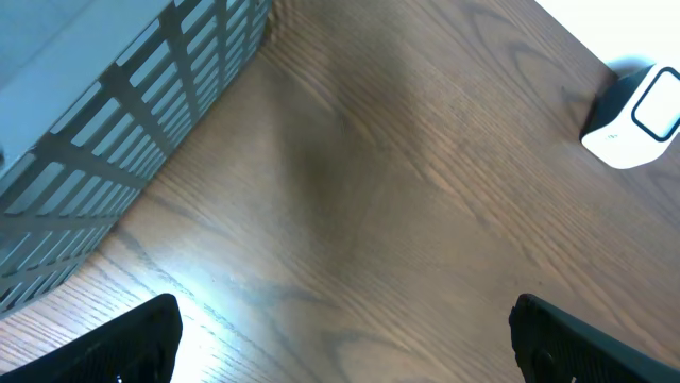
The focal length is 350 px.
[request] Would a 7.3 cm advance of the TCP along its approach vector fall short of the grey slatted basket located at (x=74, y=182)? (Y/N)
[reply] Y
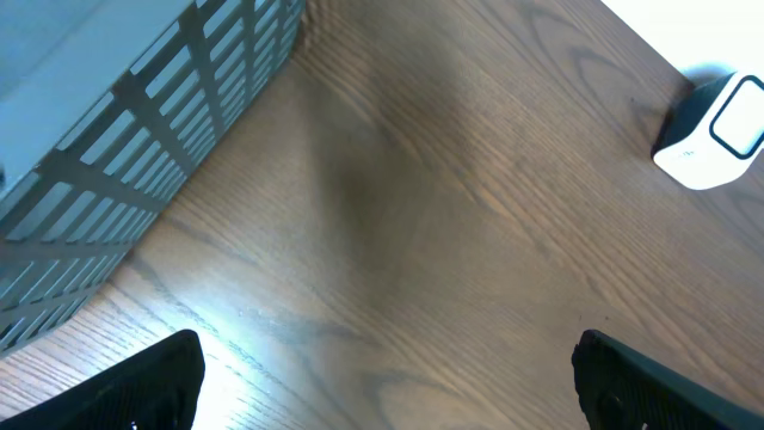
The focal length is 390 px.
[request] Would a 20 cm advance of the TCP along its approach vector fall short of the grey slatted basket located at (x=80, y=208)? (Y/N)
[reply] N
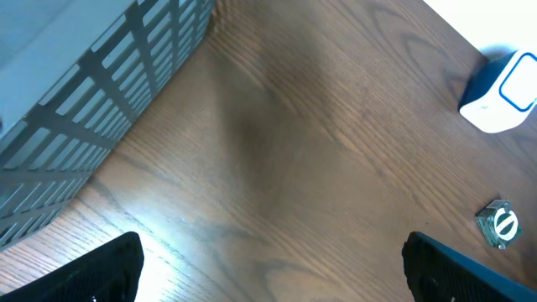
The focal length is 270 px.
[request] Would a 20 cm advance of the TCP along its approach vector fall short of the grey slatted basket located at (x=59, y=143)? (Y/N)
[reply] N
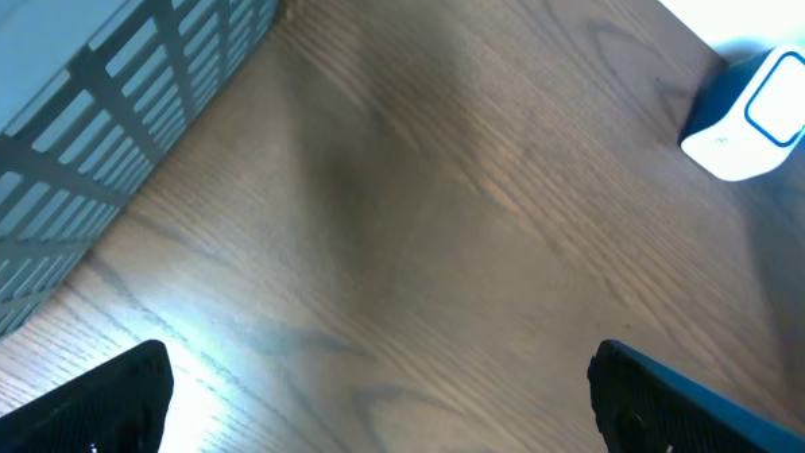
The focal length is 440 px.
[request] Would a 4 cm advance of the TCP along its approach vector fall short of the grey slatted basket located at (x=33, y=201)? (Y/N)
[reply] Y
